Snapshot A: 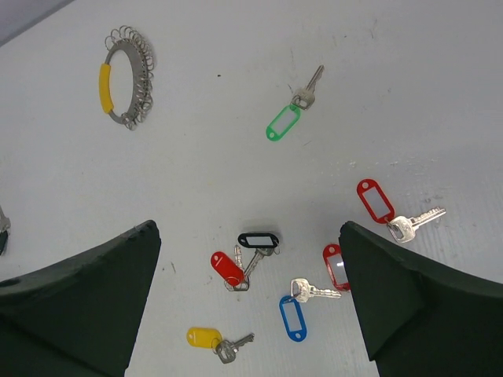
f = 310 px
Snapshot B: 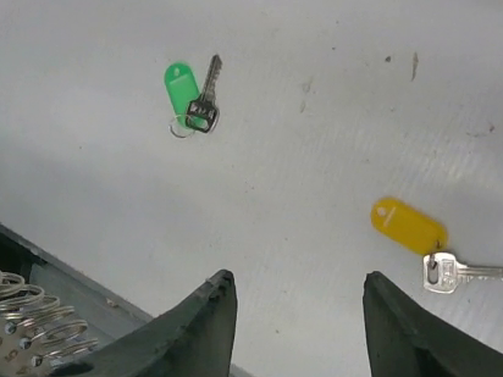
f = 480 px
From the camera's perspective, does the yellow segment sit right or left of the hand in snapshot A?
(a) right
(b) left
(b) left
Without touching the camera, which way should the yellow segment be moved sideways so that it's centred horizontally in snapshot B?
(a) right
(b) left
(b) left
